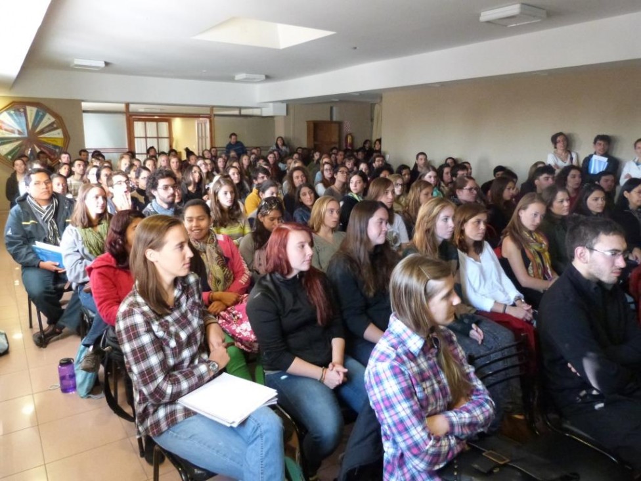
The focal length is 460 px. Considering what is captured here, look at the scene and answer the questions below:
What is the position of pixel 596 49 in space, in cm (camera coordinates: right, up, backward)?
(320, 222, -540)

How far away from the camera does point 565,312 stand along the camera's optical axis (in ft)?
6.10

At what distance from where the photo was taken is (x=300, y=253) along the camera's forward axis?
2.08m

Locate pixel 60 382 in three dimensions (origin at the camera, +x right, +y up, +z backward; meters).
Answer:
(-1.64, -0.90, -2.93)

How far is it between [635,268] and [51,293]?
166 inches

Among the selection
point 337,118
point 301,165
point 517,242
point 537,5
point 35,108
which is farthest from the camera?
point 337,118

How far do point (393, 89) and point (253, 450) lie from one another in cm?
849

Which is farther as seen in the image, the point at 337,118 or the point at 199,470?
the point at 337,118

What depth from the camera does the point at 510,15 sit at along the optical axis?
4855 mm

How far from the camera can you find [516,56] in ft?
20.1

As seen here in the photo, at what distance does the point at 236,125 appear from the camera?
12141 millimetres

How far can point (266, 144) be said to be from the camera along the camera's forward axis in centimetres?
1277

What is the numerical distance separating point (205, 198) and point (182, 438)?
12.6 feet

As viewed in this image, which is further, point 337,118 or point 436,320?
point 337,118

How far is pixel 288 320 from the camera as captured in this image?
207cm

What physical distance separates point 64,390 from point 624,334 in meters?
3.12

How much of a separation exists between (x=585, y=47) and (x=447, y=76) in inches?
79.4

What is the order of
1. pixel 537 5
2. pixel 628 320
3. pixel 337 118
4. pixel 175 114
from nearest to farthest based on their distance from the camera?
pixel 628 320 → pixel 537 5 → pixel 175 114 → pixel 337 118

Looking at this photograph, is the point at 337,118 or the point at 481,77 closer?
the point at 481,77

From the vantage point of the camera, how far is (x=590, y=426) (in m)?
1.83

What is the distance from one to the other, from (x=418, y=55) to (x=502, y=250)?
17.7ft

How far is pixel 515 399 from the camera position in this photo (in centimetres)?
224

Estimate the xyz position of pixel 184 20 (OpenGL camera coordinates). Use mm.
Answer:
(-1565, 2542, -5359)
